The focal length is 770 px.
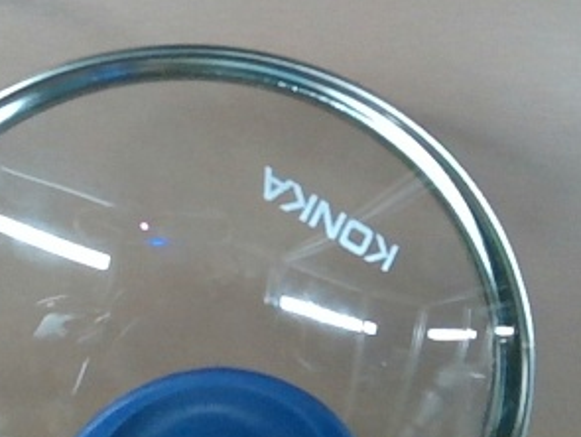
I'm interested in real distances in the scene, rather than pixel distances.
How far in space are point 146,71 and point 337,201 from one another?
149 millimetres

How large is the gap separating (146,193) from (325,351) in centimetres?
9.6

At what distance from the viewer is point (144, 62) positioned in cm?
16.7

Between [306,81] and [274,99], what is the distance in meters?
0.13

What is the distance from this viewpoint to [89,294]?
0.30 m

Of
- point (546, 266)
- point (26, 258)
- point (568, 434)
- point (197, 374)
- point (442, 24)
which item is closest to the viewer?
point (197, 374)

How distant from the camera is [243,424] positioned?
0.14 metres

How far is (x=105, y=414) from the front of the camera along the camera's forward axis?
0.14 meters

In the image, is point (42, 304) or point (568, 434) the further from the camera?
point (568, 434)

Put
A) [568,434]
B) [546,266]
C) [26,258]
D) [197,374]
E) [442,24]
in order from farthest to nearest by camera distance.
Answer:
[568,434] > [546,266] > [442,24] > [26,258] > [197,374]

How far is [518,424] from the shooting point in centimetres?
20.0

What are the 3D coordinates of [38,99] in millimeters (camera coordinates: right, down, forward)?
(-55, -26, 165)

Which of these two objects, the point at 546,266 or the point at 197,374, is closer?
the point at 197,374

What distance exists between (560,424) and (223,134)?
0.708ft

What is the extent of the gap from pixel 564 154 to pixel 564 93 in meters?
0.03

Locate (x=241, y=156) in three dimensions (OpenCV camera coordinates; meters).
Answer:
(-0.020, -0.024, 0.301)

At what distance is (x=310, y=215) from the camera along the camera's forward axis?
305 millimetres

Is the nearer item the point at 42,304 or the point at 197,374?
the point at 197,374

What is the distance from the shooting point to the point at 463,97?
32.5 cm

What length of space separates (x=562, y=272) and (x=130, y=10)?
0.22m

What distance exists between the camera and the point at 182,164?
299 millimetres

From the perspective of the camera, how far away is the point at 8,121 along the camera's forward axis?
16.5 cm

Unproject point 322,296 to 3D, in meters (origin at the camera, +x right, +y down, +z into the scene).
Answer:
(0.012, 0.031, 0.306)
